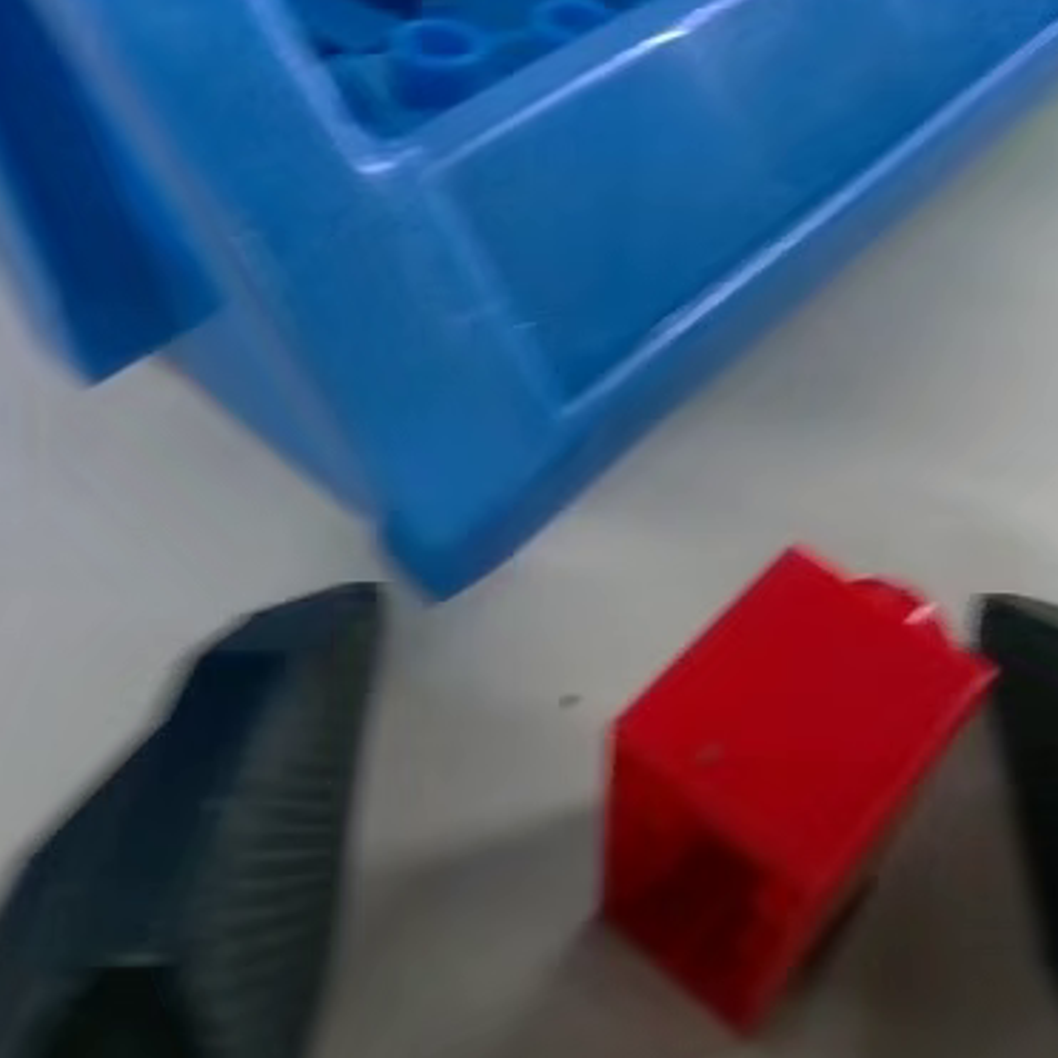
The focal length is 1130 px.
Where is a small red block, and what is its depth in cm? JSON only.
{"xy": [771, 757], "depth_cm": 7.7}
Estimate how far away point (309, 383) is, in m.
0.08
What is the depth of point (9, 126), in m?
0.09
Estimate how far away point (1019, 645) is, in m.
0.10
